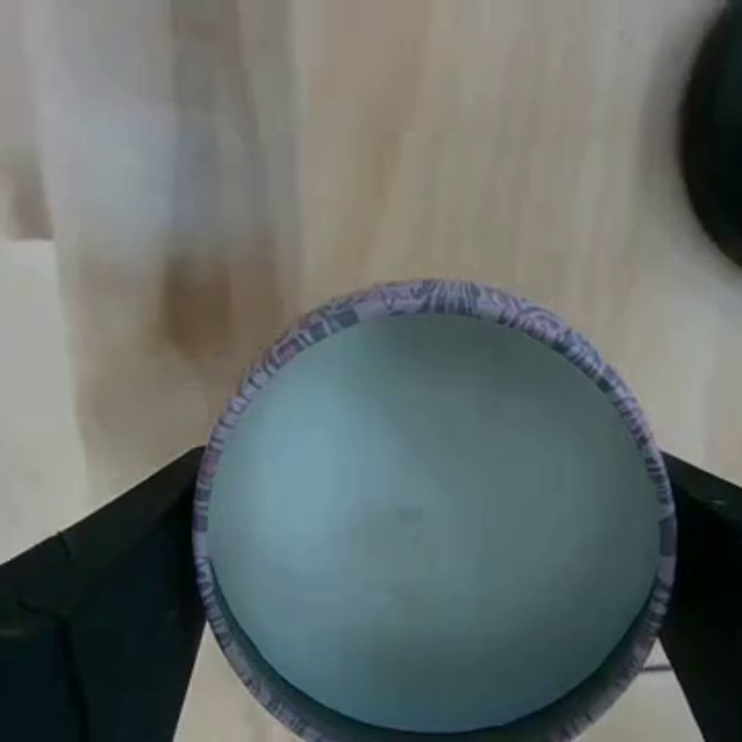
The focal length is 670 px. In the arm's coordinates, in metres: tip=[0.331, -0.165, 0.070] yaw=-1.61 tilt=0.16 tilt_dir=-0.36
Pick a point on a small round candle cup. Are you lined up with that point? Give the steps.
Small round candle cup: at (431, 514)
Spot straight below the gripper: (435, 485)
Offset right in the image ≈ -0.003 m
Offset up in the image ≈ 0.003 m
Image right, in the arm's axes = (cos(yaw), sin(yaw)) = (cos(-1.61), sin(-1.61)) = (-0.039, -0.999)
Image up, in the arm's axes = (-sin(yaw), cos(yaw)) = (0.999, -0.039)
Move = offset right * image right + offset up * image up = -0.003 * (-0.039, -0.999) + 0.003 * (0.999, -0.039) = (0.003, 0.003) m
Target = tip + move = (0.331, -0.165) + (0.003, 0.003) = (0.334, -0.162) m
Length of the move = sqrt(0.003^2 + 0.003^2) = 0.004 m
Lined up (within 0.02 m)? 0.004 < 0.02, so yes
